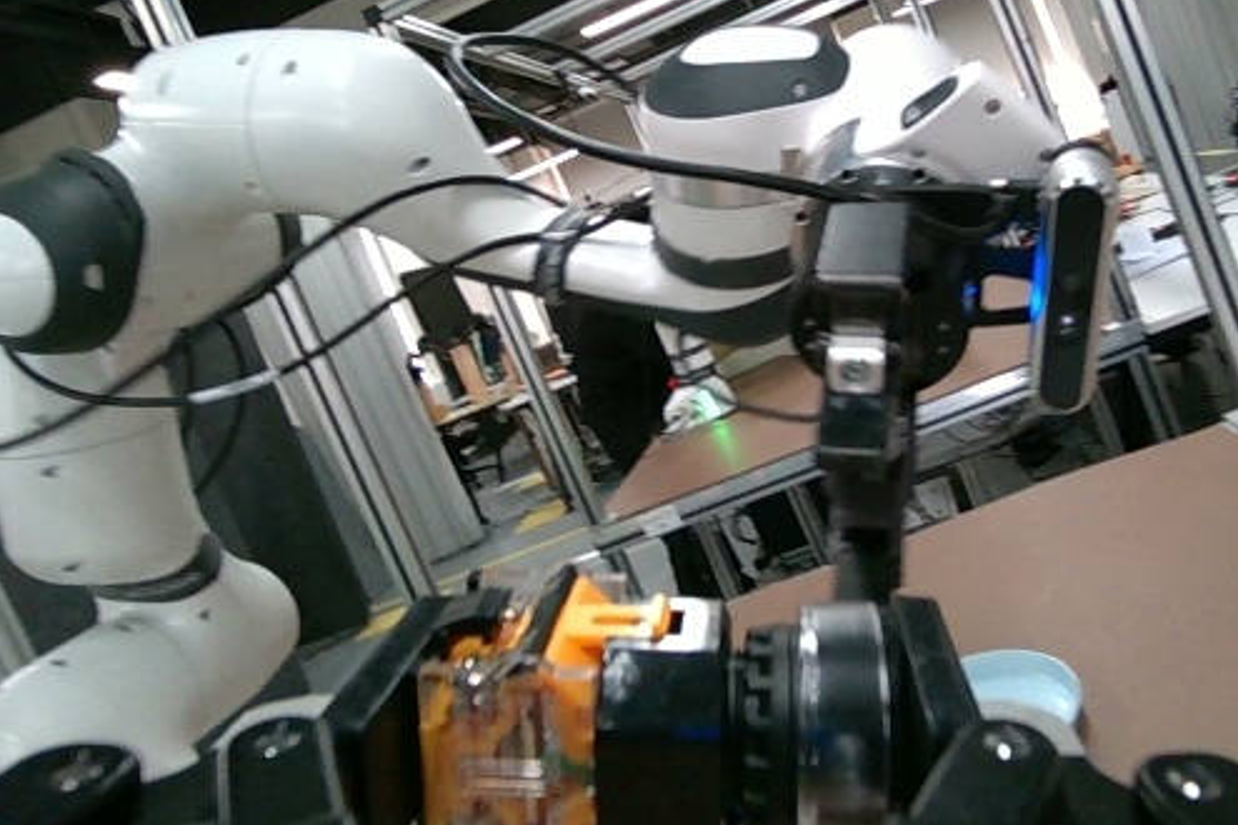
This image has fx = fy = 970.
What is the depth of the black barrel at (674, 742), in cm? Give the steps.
Real span ≈ 1.8 cm
Opposite edges: (596, 742), (731, 742)
Apparent span = 731 − 596 = 135 px
Distance from the camera = focal length × real span ÷ apparent span = 970 × 1.8 ÷ 135 = 12.9 cm
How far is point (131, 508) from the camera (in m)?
0.63
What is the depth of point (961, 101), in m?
0.41
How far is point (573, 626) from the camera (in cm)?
13.6
